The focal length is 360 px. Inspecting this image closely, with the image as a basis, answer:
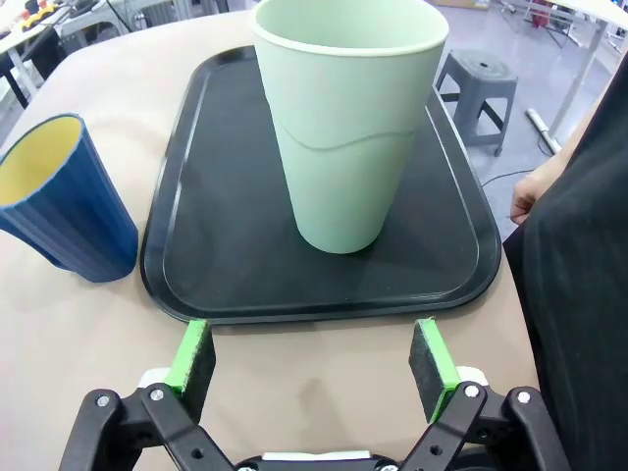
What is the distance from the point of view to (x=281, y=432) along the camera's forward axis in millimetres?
194

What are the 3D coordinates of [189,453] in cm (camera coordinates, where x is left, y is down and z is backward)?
(2.9, 4.9, -6.9)

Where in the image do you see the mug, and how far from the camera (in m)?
(64,195), 0.162 m

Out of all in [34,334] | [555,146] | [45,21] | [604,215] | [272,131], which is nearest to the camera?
[604,215]

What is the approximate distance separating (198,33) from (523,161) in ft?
5.19

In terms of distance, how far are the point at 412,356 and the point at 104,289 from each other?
23.4 cm

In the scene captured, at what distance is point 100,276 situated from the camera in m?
0.23

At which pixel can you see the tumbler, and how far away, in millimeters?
(348,128), 145 millimeters

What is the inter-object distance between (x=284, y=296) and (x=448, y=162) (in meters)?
0.19

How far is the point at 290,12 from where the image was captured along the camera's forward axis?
0.15 meters

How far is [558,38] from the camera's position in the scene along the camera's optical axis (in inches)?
92.15

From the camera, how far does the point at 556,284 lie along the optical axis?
0.697 feet

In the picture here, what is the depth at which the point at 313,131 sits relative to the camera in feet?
0.50

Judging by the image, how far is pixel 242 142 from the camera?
31.5 cm

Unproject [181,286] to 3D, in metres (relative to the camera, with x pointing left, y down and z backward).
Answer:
(0.096, 0.031, -0.242)

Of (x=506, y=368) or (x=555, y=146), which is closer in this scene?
(x=506, y=368)

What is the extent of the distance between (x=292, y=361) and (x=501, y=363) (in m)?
0.14

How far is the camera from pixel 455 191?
279 millimetres

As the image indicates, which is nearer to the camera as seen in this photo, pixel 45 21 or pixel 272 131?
pixel 272 131
